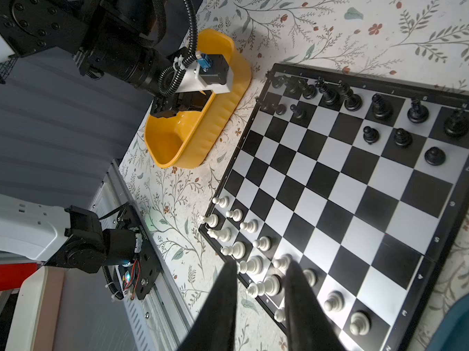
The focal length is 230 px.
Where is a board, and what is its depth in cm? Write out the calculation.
Pixel: (350, 203)
Opposite edges: (238, 143), (453, 237)
Apparent span = sqrt((453 - 238)^2 + (237 - 143)^2) = 235 px
Physical span ≈ 27.6 cm
Distance = focal length * physical span / apparent span = 230 * 27.6 / 235 = 27.0 cm
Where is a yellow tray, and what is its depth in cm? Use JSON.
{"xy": [187, 151], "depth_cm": 39.3}
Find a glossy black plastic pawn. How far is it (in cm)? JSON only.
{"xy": [401, 135], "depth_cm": 22.1}
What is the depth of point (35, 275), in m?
0.660
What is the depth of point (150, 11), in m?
0.294
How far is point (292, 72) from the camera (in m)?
0.351
